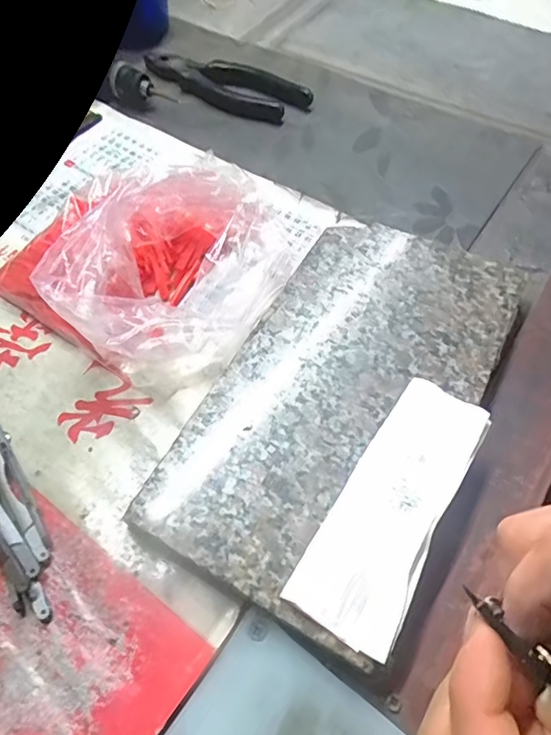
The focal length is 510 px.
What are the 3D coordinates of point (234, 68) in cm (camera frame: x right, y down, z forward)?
(-3.8, -27.6, 46.9)

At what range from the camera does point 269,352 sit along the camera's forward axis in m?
0.294

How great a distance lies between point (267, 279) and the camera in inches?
13.68

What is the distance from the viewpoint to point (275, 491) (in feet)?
0.824

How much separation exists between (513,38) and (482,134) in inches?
6.50

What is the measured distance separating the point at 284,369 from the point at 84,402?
0.125m

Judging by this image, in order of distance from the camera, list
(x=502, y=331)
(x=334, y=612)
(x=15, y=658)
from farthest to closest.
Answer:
(x=502, y=331)
(x=15, y=658)
(x=334, y=612)

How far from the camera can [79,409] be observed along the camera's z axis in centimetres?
30.7

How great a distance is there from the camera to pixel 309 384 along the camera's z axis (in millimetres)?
282

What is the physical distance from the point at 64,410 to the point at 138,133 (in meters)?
0.267

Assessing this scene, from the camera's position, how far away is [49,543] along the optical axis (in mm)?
264

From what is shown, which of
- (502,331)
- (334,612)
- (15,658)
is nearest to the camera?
(334,612)

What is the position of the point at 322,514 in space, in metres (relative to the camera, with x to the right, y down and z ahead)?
(0.022, 0.070, 0.244)

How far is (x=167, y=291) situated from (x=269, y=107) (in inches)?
8.21

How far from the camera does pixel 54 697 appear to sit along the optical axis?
0.752 feet

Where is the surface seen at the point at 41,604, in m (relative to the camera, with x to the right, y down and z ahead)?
(-0.114, 0.115, 0.248)

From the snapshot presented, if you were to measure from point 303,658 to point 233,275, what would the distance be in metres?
0.236

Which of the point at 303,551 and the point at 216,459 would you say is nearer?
the point at 303,551

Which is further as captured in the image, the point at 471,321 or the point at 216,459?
the point at 471,321

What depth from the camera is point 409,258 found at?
32.5 cm

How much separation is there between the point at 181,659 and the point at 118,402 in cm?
14.5

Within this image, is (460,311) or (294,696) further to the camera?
(460,311)

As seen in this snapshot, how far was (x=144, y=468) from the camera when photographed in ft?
0.938
